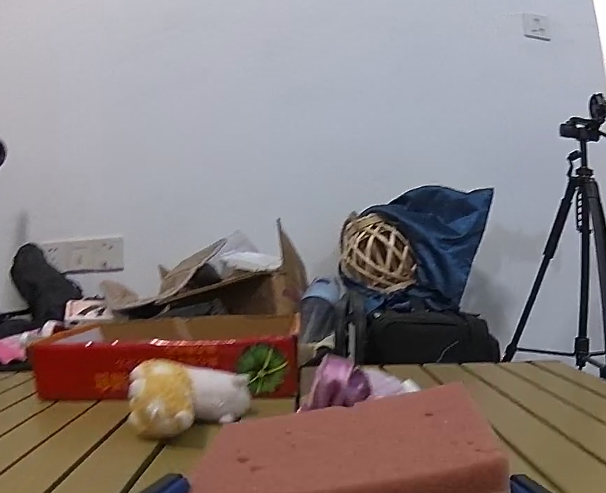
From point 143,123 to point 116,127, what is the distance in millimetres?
79

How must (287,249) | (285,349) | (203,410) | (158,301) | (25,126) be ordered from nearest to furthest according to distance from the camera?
(203,410) < (285,349) < (158,301) < (287,249) < (25,126)

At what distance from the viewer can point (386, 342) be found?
948mm

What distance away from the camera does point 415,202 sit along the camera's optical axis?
4.001ft

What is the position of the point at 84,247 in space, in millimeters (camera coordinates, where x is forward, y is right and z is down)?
(1365, -609, -21)

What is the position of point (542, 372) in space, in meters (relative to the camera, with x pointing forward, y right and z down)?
(0.665, 0.340, 0.169)

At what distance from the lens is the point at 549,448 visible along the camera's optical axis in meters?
0.370

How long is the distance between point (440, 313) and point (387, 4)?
3.101ft

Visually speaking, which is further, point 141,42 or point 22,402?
point 141,42

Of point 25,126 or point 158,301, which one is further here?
point 25,126

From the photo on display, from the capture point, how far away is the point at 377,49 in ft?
4.578

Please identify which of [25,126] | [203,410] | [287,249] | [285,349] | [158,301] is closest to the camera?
[203,410]

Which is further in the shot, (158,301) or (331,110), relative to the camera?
(331,110)

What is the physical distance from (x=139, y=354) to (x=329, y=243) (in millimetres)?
847

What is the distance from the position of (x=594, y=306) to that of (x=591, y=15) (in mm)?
988

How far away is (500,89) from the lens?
4.564 feet

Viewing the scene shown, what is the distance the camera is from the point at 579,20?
1409mm

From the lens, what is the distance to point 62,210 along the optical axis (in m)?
1.372

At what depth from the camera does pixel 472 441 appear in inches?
4.73

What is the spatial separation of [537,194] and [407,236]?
0.491 metres

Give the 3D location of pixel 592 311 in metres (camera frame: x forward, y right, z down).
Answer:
(1.200, 0.754, 0.142)

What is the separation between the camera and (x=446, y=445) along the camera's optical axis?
4.80 inches

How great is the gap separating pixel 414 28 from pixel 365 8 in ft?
0.499
